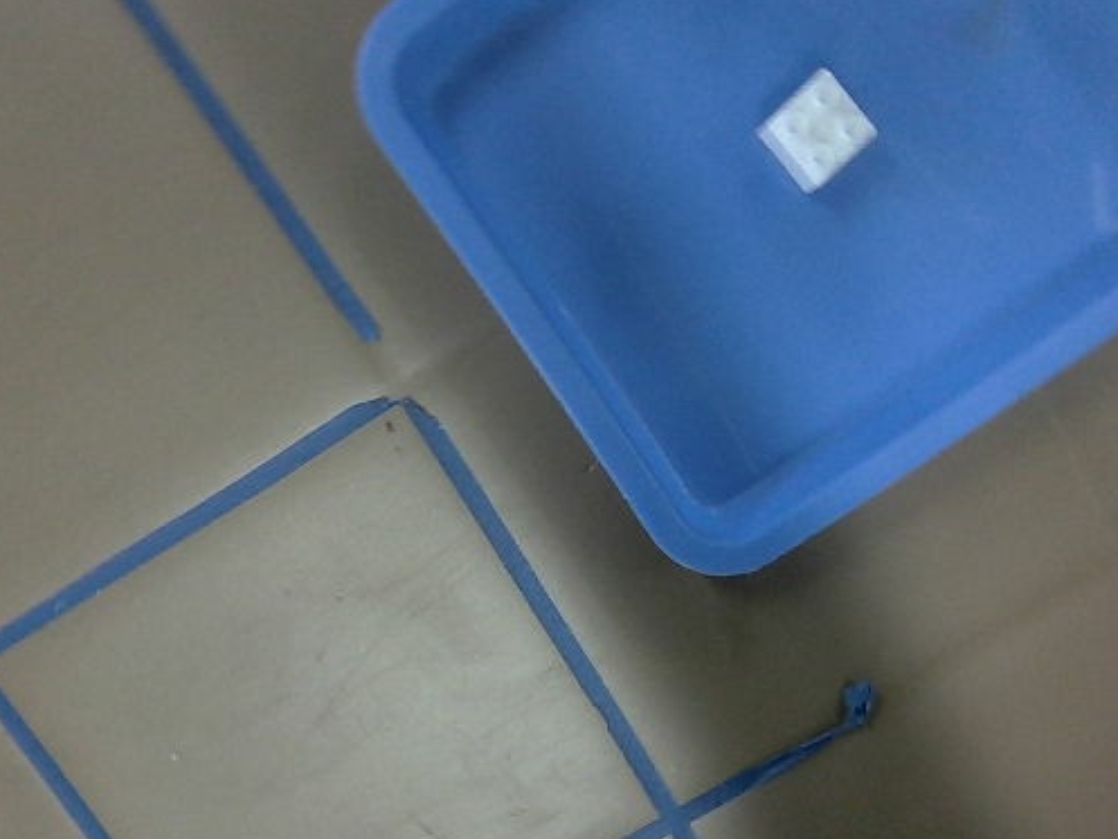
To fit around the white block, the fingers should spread 3.7 cm.
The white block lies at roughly 43.4 cm from the camera.
